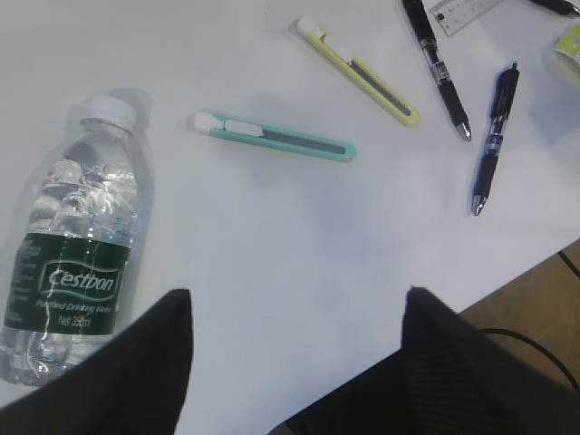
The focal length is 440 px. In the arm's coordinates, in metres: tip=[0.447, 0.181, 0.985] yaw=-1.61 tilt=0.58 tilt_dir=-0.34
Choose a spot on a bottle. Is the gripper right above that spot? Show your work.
Bottle: at (73, 253)
Spot straight below the gripper: (238, 297)
Error right in the image: about -0.098 m
Error up in the image: about 0.026 m
Image right, in the arm's axes = (cos(yaw), sin(yaw)) = (cos(-1.61), sin(-1.61)) = (-0.039, -0.999)
Image up, in the arm's axes = (-sin(yaw), cos(yaw)) = (0.999, -0.039)
Move = error right * image right + error up * image up = -0.098 * (-0.039, -0.999) + 0.026 * (0.999, -0.039) = (0.030, 0.097) m
Target = tip + move = (0.447, 0.181) + (0.030, 0.097) = (0.477, 0.278) m
Distance to move = sqrt(0.030^2 + 0.097^2) = 0.102 m
Lined up (within 0.02 m)? 0.102 >= 0.02, so no
